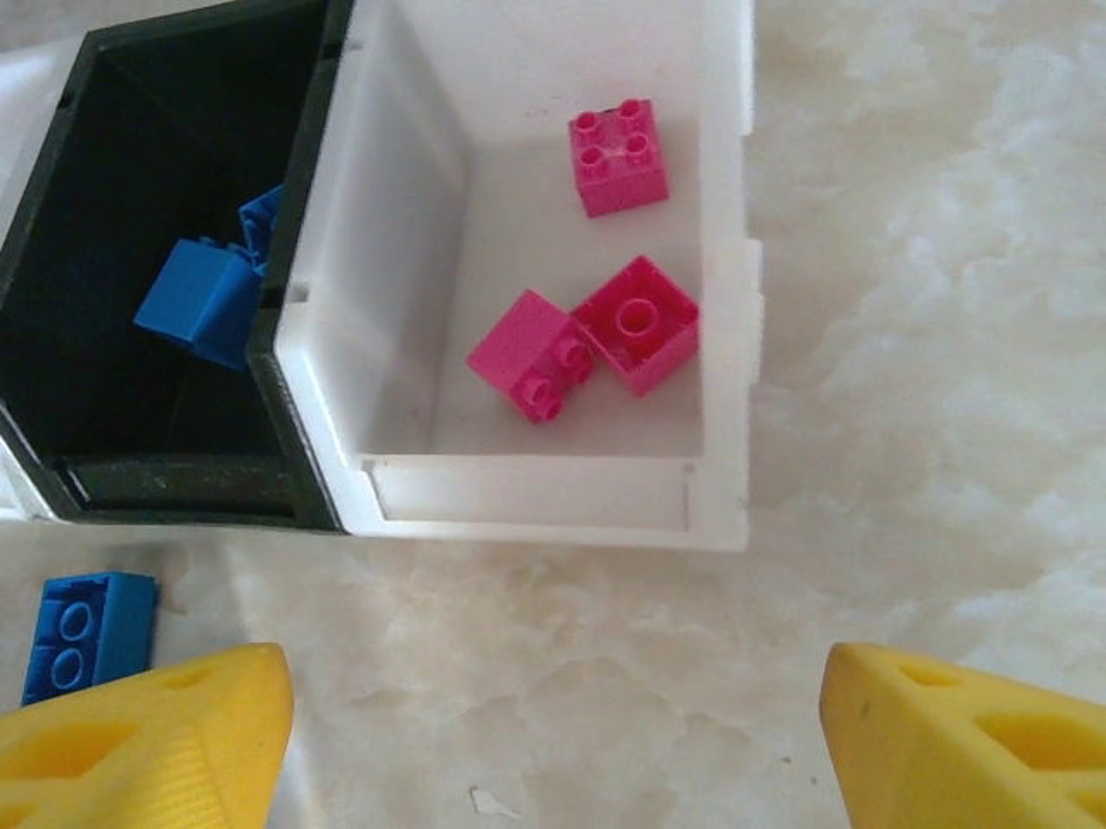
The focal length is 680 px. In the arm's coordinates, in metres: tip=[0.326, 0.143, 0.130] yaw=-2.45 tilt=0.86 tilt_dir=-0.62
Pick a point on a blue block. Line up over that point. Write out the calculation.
Blue block: pixel (94, 631)
Spot straight below the gripper: (674, 682)
Error right in the image ≈ -0.201 m
Error up in the image ≈ 0.018 m
Image right, in the arm's axes = (cos(yaw), sin(yaw)) = (cos(-2.45), sin(-2.45)) = (-0.770, -0.638)
Image up, in the arm's axes = (-sin(yaw), cos(yaw)) = (0.638, -0.770)
Move = error right × image right + error up × image up = -0.201 × (-0.770, -0.638) + 0.018 × (0.638, -0.770) = (0.166, 0.114) m
Target = tip + move = (0.326, 0.143) + (0.166, 0.114) = (0.492, 0.257) m
Distance to move = √(0.166² + 0.114²) = 0.201 m
Lined up already (within 0.02 m)? 0.201 ≥ 0.02, so no
